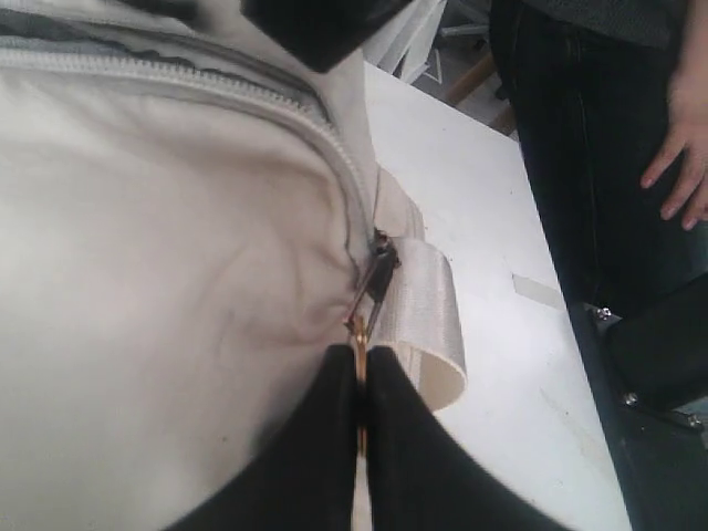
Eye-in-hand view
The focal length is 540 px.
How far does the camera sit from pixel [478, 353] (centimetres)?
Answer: The distance from the camera to pixel [478, 353] is 36.2 cm.
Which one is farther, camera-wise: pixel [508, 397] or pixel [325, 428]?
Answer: Comparing pixel [325, 428] and pixel [508, 397], the more distant object is pixel [508, 397].
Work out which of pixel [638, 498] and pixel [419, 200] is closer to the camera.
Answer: Looking at pixel [638, 498] and pixel [419, 200], the camera sits closer to pixel [638, 498].
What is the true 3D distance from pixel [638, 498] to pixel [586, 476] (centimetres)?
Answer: The vector from pixel [638, 498] to pixel [586, 476] has a length of 4.4 cm.
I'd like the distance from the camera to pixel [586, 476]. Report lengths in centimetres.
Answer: The photo places pixel [586, 476] at a depth of 34.3 cm.
